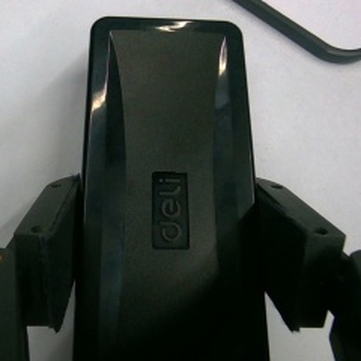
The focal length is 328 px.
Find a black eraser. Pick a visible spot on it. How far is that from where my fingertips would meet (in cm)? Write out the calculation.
Where the fingertips would meet: pixel (161, 202), depth ~ 11.4 cm
Black eraser: pixel (169, 197), depth ~ 8.1 cm
Ahead = object depth - fingertip depth = 8.1 - 11.4 = -3.3 cm
Right of the fingertips ~ -0.1 cm
Down from the fingertips ~ -0.3 cm
Straight-line distance = sqrt(ahead**2 + right**2 + down**2) = sqrt((-3.3)**2 + (-0.1)**2 + (-0.3)**2) = 3.3 cm
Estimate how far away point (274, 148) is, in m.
0.129
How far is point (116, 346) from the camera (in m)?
0.073
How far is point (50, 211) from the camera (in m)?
0.075
